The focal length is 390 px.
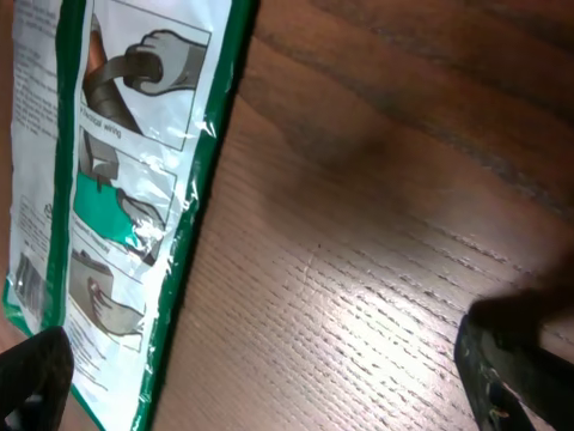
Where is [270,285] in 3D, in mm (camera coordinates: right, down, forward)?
(-6, 23, 130)

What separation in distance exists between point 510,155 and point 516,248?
21 mm

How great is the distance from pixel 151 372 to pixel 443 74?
0.519 ft

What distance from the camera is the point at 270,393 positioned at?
0.459 ft

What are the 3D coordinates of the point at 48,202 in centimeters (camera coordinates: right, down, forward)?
(-11.7, -0.6, 18.1)

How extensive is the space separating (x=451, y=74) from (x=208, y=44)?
67mm

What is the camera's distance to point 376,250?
0.107 metres

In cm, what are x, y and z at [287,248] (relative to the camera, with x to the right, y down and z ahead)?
(0.0, 1.0, 12.3)

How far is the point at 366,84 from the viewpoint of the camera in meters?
0.099

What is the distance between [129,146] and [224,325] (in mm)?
74

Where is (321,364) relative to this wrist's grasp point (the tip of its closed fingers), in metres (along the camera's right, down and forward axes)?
(0.018, 0.013, 0.031)

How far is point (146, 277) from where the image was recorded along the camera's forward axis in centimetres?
14.5

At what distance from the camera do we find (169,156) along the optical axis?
0.128 m

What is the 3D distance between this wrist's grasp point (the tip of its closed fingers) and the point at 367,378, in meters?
0.041

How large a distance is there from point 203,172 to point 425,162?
0.070 m

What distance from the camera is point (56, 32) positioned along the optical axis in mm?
146

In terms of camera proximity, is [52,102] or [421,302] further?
[52,102]

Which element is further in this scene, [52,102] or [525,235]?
[52,102]

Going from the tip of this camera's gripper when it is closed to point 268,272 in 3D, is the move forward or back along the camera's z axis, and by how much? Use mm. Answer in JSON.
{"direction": "forward", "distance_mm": 35}

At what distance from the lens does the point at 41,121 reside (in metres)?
0.169

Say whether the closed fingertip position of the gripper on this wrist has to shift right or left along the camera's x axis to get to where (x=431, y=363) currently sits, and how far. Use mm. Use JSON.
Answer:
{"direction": "right", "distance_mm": 45}

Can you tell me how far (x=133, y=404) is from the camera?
175 mm

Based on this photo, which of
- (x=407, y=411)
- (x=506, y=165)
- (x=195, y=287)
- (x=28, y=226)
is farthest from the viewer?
(x=28, y=226)

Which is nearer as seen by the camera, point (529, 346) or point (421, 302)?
point (529, 346)

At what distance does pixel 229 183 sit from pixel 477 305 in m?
0.081

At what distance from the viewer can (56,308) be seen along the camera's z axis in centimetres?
19.4

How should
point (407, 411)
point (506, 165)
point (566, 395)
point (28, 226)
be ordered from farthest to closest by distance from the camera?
point (28, 226), point (407, 411), point (506, 165), point (566, 395)
